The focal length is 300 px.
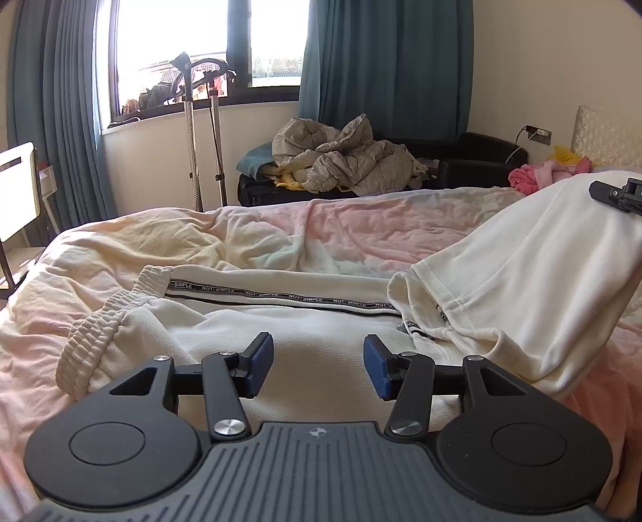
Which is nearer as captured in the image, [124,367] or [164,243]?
[124,367]

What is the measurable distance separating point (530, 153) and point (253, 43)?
1.77 metres

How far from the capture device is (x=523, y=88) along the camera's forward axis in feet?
4.06

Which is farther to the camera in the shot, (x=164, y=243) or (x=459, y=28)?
(x=459, y=28)

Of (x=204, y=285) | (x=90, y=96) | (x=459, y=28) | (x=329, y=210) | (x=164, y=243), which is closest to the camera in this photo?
(x=204, y=285)

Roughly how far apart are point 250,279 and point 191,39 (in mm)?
1807

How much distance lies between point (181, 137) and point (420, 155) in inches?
58.19

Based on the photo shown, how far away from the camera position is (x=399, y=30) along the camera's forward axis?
137.0cm

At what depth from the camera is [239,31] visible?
4.320 feet

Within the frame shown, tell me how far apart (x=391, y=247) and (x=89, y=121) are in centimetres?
166.0

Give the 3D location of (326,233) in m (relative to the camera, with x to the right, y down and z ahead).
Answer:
(0.016, -0.060, 0.530)

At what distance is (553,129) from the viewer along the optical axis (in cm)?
113.1

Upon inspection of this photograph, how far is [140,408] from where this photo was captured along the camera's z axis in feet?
0.20

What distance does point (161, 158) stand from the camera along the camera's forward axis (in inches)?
57.24

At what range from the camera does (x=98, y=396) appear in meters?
0.06

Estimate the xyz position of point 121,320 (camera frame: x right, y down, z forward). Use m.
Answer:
(-0.168, 0.045, 0.217)

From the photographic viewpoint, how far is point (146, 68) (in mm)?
1316

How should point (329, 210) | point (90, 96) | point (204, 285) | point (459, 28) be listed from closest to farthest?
1. point (204, 285)
2. point (329, 210)
3. point (90, 96)
4. point (459, 28)

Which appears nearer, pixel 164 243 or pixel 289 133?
pixel 164 243

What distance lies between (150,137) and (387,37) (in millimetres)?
1499

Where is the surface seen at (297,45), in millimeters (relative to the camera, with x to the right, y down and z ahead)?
(-120, -1349, 1459)

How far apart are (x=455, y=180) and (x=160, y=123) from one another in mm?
1551

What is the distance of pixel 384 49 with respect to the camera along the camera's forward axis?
55.79 inches
